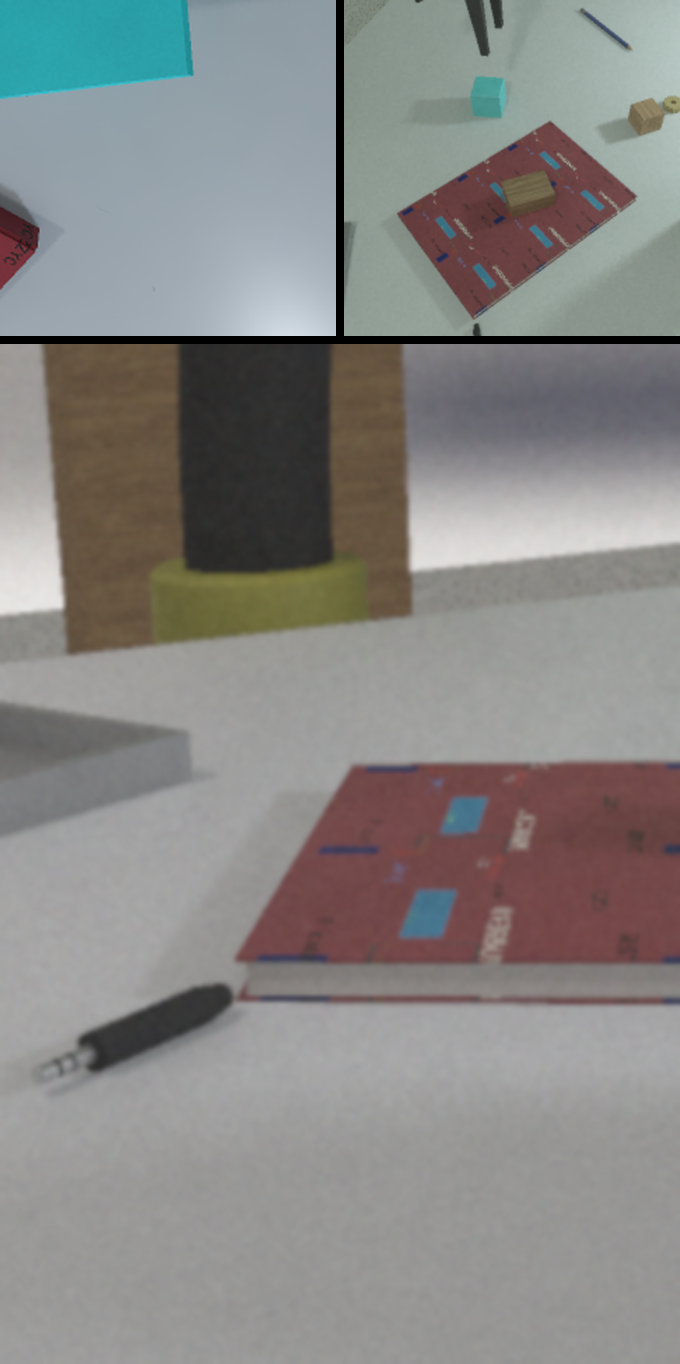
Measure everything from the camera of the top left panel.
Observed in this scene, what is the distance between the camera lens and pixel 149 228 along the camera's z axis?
0.23m

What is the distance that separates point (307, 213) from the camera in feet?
0.75

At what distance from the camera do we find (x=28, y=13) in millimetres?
140

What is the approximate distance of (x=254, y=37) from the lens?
19.3 cm

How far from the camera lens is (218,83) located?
0.20m

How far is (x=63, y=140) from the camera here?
208mm
